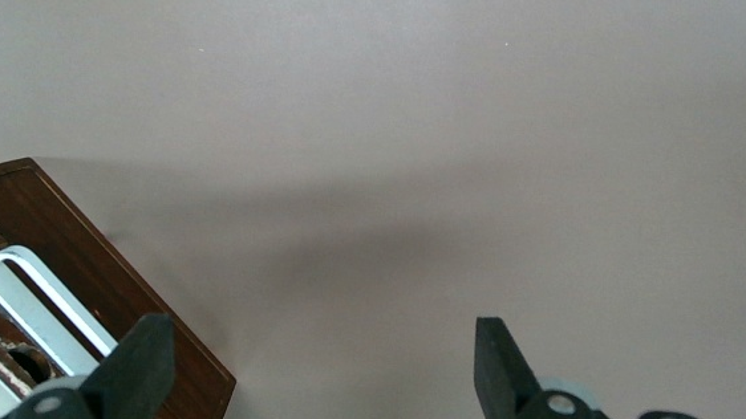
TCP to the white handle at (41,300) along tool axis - 0.263 m
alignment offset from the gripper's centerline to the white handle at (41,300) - 0.261 m left, then 0.137 m down
